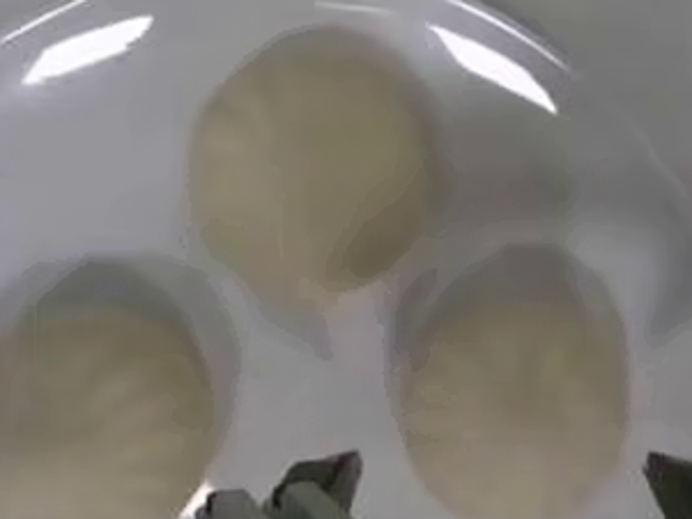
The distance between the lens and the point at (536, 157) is 265 millimeters.
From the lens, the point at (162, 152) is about 270 millimeters away.
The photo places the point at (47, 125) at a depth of 264 millimeters.
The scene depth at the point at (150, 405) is 236 millimeters.
